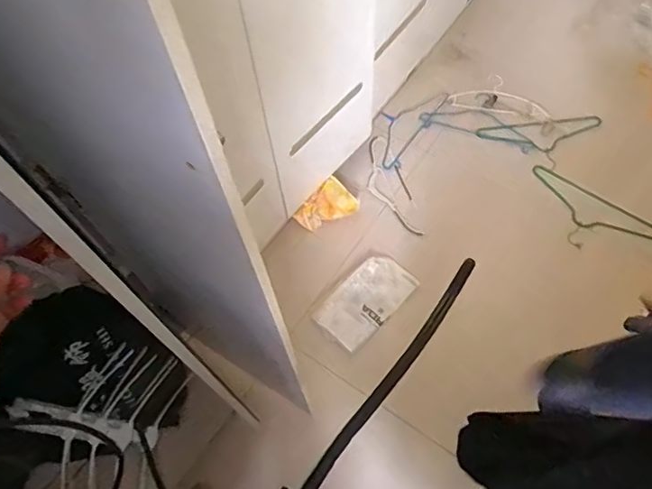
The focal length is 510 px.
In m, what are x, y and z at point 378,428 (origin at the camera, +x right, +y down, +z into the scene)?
(0.137, 0.478, 1.346)

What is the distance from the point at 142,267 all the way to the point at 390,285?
0.734 m

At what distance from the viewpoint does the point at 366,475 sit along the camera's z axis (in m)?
1.326

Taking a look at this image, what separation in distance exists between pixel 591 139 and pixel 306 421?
5.264 feet

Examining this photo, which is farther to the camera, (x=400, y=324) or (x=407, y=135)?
(x=407, y=135)

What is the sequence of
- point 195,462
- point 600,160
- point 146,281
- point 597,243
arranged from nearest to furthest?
point 146,281
point 195,462
point 597,243
point 600,160

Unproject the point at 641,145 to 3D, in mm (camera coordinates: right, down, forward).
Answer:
(1208, -378, 1958)

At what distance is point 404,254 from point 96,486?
100.5 centimetres

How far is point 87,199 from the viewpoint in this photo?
778 mm

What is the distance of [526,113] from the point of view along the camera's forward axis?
1.792 m

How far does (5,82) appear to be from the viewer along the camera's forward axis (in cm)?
44.4

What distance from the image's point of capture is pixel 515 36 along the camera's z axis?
81.27 inches

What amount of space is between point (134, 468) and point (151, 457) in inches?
1.71

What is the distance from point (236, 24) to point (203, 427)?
987 mm

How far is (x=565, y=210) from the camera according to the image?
1.619 meters

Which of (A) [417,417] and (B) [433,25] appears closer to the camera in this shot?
(A) [417,417]

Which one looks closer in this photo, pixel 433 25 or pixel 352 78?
pixel 352 78

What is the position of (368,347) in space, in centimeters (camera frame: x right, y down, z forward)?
(11.7, 28.4, 141.6)

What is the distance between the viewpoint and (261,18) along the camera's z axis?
1.026 metres

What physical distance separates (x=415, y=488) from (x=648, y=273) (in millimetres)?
889

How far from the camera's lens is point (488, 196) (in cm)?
167.8

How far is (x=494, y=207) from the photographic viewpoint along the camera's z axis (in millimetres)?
1655

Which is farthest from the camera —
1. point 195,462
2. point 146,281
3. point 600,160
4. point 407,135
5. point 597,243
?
point 600,160
